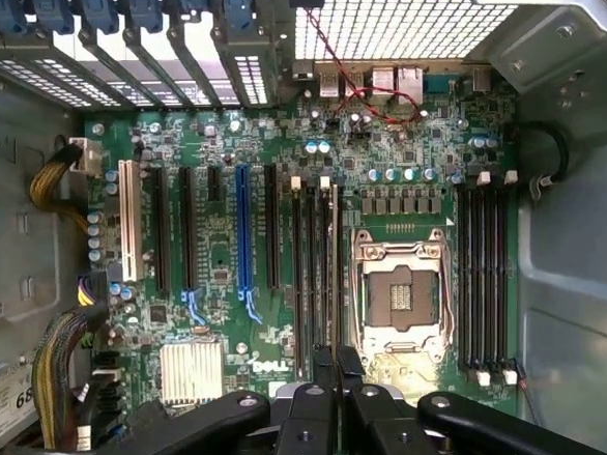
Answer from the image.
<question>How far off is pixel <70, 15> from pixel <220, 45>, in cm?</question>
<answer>6.6 centimetres</answer>
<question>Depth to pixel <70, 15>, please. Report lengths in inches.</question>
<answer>7.2 inches</answer>
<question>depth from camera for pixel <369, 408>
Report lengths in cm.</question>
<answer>9.9 centimetres</answer>
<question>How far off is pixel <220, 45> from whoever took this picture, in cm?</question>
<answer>19.5 centimetres</answer>
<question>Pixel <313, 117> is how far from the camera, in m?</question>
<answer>0.294 metres</answer>
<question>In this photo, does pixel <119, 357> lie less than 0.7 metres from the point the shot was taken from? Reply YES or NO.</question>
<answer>YES</answer>
